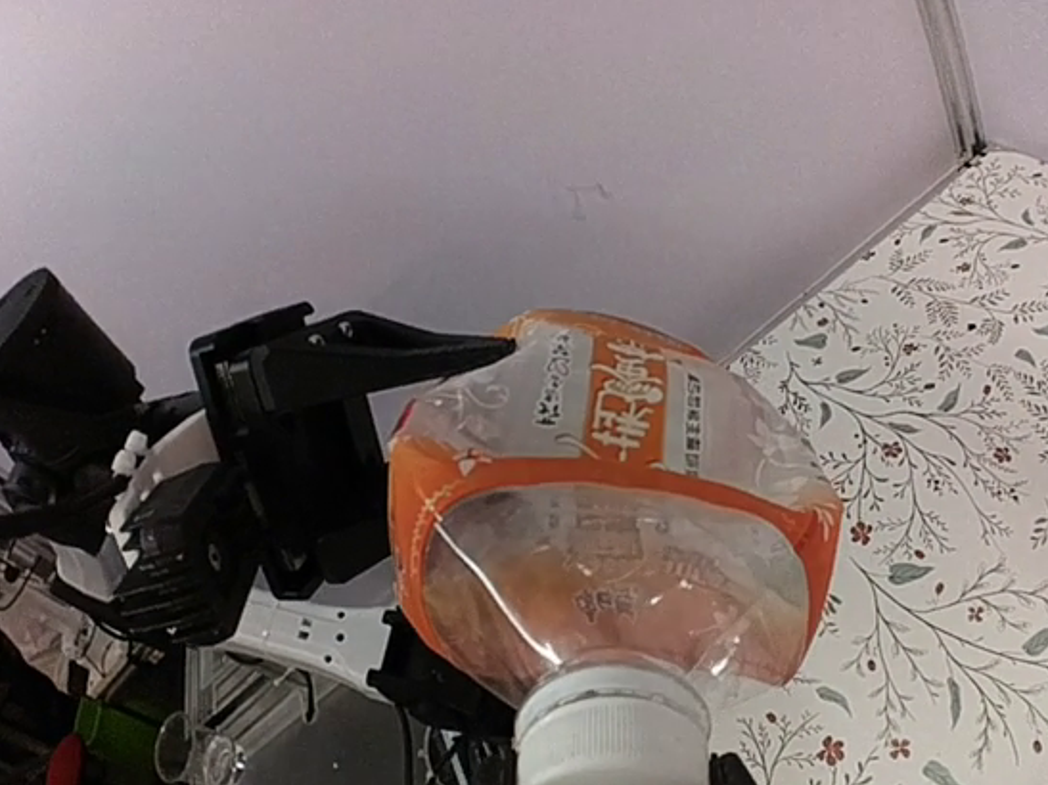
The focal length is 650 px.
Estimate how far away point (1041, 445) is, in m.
0.417
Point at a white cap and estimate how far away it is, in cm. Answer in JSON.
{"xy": [612, 738], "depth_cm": 8.4}
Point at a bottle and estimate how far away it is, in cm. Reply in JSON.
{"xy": [615, 523], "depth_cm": 12.6}
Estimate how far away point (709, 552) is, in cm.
12.5
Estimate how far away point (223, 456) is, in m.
0.190
